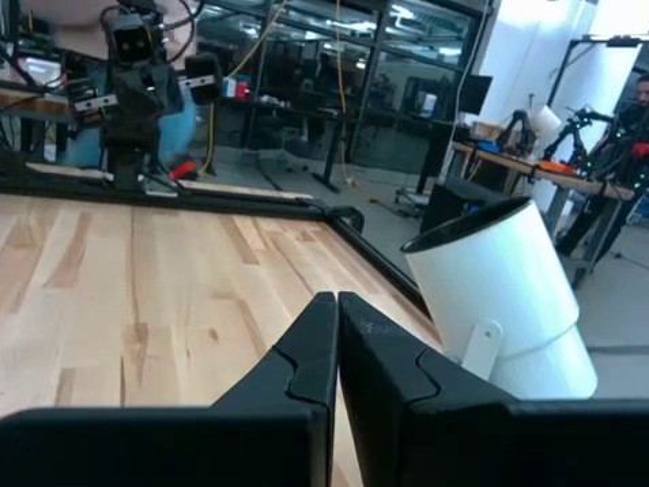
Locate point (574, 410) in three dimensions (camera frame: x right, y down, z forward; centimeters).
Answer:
(2.0, 1.4, 3.7)

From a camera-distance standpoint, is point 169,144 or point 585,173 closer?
point 169,144

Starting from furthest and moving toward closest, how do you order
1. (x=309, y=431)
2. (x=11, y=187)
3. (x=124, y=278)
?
(x=11, y=187) > (x=124, y=278) > (x=309, y=431)

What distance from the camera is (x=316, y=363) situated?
0.070 metres

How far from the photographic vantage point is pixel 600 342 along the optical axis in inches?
107.14

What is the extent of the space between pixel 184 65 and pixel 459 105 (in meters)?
4.180

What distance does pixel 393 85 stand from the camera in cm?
511.0

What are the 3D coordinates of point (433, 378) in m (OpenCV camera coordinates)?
(0.016, 0.020, 0.067)

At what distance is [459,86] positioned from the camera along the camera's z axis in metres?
4.554

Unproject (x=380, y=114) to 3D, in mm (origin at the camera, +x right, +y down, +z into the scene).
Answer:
(641, -1500, 5190)

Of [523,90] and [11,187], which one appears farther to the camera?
[523,90]

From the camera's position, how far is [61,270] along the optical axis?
1.534 ft

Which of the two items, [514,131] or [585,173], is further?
[514,131]

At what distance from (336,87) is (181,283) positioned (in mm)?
4752

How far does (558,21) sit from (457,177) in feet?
7.256

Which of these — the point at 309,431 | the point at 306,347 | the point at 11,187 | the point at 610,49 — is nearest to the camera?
the point at 309,431

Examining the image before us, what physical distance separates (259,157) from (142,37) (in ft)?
14.663

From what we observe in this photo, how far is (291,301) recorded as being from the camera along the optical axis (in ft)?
1.723

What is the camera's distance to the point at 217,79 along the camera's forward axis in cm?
56.7

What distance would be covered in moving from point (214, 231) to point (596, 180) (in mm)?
3319

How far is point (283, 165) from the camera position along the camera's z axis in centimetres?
507.5

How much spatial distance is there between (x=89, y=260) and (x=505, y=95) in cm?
544.6

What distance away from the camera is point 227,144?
474.9cm
